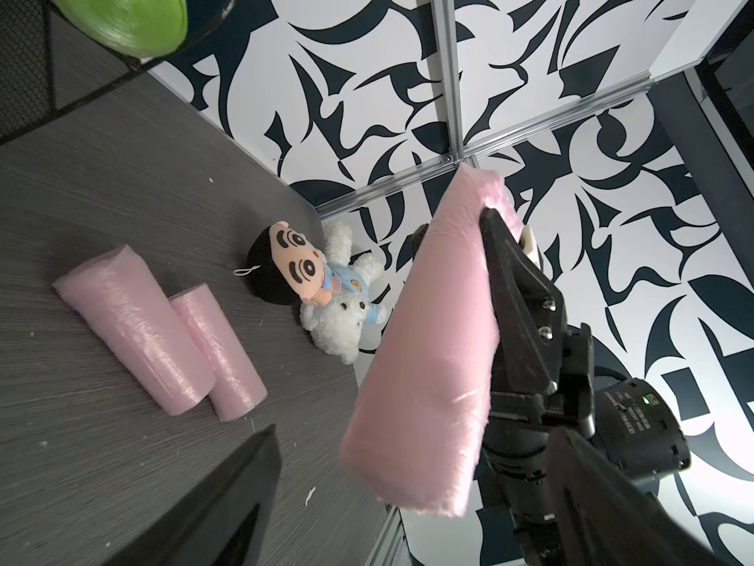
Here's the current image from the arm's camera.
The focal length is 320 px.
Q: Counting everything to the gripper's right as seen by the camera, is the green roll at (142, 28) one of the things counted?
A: no
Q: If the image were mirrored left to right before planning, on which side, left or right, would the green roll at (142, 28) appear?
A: right
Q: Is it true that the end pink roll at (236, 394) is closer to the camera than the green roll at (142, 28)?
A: no
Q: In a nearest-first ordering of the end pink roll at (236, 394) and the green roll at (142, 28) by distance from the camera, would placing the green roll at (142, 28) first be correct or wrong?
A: correct
